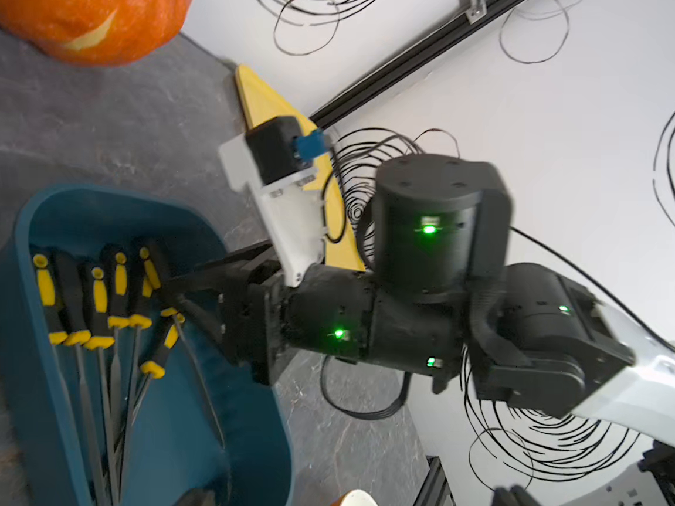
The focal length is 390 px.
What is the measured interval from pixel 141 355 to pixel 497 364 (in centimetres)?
26.2

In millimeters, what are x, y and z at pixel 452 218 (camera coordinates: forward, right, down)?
(183, 54, -15)

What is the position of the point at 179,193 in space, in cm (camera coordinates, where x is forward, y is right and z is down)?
(43.1, -16.8, -5.8)

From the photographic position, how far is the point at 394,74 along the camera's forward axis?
2.775ft

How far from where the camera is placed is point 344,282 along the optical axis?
248 millimetres

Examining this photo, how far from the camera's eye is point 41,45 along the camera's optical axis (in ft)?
1.066

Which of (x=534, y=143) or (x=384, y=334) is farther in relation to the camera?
(x=534, y=143)

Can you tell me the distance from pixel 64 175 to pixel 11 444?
190 millimetres

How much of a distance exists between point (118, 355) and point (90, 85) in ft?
0.802

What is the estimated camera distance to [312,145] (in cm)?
23.5

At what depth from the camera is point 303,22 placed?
0.686 metres

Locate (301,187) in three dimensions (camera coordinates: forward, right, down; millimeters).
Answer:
(256, -22, -38)

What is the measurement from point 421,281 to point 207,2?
1.841 feet

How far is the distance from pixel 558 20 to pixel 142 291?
827mm

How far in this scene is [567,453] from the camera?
68.9 centimetres

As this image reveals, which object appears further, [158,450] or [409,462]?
[409,462]

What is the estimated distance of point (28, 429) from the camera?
21.5cm

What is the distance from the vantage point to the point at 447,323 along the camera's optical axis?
221 mm

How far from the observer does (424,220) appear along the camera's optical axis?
0.604ft

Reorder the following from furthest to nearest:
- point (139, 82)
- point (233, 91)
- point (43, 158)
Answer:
1. point (233, 91)
2. point (139, 82)
3. point (43, 158)

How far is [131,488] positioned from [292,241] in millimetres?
192

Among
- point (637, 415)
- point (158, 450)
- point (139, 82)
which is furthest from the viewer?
point (139, 82)
